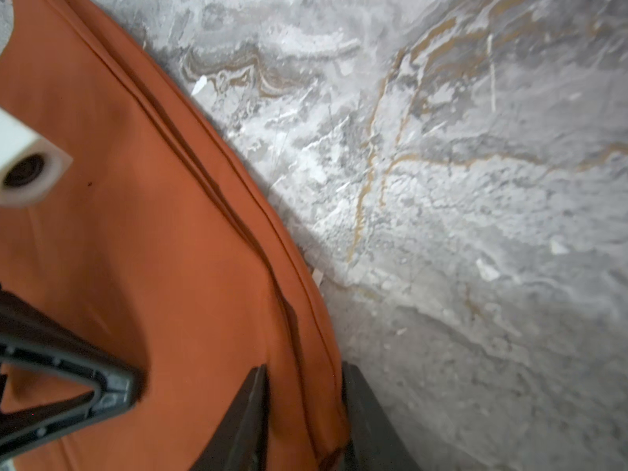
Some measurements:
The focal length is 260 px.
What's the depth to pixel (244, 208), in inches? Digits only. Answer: 5
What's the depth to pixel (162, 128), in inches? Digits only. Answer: 6
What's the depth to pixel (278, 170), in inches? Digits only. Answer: 5
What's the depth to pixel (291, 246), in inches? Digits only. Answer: 4
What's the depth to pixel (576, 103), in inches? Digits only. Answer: 3
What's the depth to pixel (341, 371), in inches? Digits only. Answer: 4
